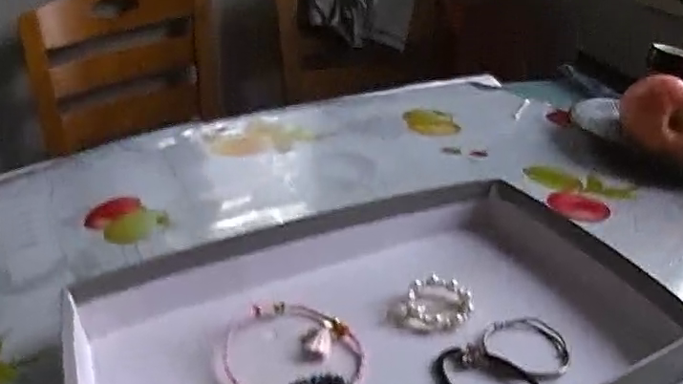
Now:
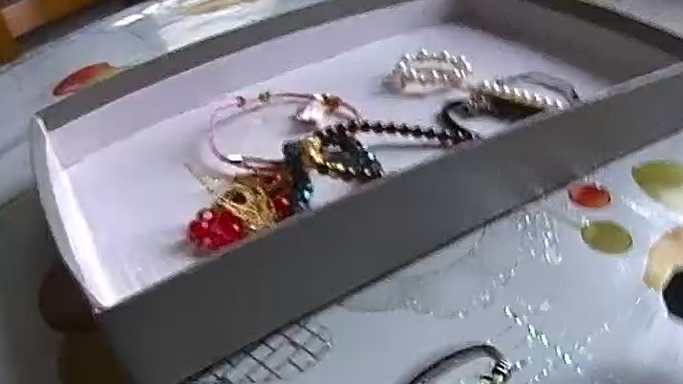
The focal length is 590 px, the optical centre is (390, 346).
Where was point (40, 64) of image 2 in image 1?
[75, 174]
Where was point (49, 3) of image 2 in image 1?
[95, 69]
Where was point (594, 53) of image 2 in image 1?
[592, 291]
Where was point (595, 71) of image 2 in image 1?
[588, 314]
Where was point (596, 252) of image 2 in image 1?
out of view
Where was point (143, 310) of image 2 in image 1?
out of view
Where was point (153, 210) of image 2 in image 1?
out of view
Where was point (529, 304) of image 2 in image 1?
out of view
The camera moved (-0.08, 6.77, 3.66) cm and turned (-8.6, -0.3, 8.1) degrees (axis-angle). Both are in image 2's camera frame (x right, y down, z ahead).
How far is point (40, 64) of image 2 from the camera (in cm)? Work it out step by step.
Match in image 1: (75, 174)
Lens distortion: too large to triangulate
Estimated depth ≈ 42.7 cm
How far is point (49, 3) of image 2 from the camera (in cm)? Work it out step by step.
Match in image 1: (95, 69)
Lens distortion: too large to triangulate
Estimated depth ≈ 87.3 cm
